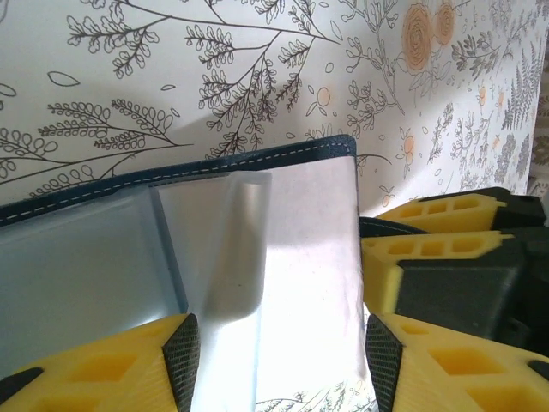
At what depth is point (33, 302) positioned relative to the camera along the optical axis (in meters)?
0.092

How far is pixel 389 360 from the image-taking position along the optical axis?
7.7 centimetres

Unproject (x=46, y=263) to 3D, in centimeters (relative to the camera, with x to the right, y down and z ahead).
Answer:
(-6.5, 1.6, 9.3)

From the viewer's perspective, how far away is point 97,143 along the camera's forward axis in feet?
0.316

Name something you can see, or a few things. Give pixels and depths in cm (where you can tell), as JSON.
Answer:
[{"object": "pale clear card", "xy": [232, 257]}, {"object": "open card holder", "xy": [87, 267], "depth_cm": 10.0}]

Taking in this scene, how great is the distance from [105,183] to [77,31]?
4.1 centimetres

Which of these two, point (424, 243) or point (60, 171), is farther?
point (424, 243)

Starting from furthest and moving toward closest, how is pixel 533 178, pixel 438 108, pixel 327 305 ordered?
pixel 533 178
pixel 438 108
pixel 327 305

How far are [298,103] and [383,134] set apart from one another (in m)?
0.076

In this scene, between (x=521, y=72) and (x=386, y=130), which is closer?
(x=386, y=130)

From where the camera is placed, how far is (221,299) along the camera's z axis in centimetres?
9.7

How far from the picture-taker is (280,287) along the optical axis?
0.394 feet

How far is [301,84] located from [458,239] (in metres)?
0.091

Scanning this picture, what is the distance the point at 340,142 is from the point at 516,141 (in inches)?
16.12

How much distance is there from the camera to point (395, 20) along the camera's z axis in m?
0.187

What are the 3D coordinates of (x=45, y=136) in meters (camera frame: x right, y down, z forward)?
(-0.061, -0.018, 0.088)

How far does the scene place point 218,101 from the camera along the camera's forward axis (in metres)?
0.121

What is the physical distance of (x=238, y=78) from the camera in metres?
0.125
